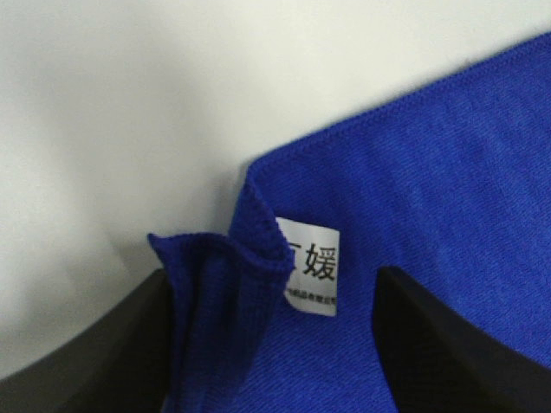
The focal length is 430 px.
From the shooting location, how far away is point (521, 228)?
15.6cm

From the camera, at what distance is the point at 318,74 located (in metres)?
0.14

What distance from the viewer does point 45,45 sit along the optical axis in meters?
0.11

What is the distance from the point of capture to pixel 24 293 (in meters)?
0.11

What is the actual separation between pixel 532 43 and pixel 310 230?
113 mm

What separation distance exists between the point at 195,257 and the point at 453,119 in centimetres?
10.0

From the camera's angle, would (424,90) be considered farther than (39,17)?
Yes

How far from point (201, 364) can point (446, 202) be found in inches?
3.74

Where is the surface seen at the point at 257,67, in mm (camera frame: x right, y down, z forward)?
(-5, -42, 128)

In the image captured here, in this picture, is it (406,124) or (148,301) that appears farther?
(406,124)

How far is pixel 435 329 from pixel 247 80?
3.33 inches

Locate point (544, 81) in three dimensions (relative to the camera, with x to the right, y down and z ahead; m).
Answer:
(0.101, -0.047, 0.160)

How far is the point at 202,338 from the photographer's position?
112mm

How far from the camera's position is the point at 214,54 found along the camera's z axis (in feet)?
0.41

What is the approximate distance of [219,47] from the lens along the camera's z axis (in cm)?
12.5

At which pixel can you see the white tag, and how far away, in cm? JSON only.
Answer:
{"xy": [313, 267], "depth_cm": 12.9}

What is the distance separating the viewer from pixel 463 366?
74 millimetres
